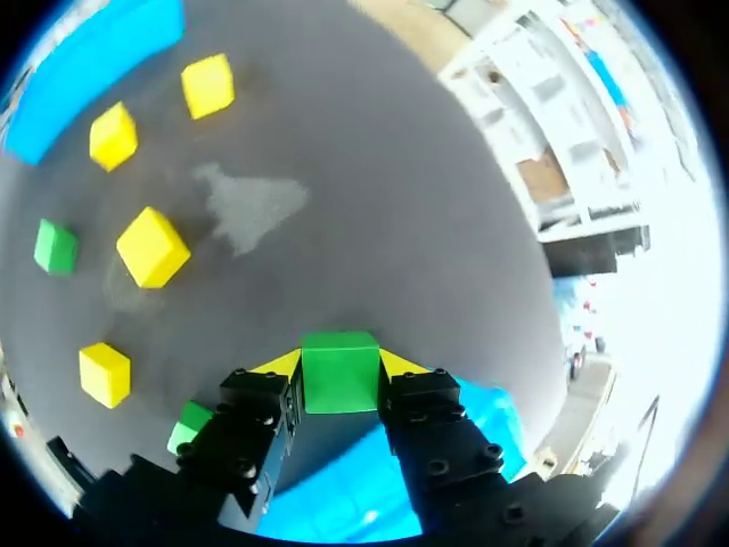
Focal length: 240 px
[request] Estimate depth: the green cube near (340, 377). Give it in mm.
[reply] 94
[request] What depth does the camera see point (221, 107) at? Give it in mm.
[reply] 128
[request] Less than 100 millimeters from the camera: is that where point (395, 381) is?
[reply] Yes
[request] which one closer to camera, point (448, 186) or point (267, 241)?
[reply] point (267, 241)
[request] How far from the camera would you say point (239, 98) is? Give it in mm.
[reply] 134
[request] Going by depth from the camera, is point (538, 173) the nearer one relative to point (294, 228)?
[reply] No
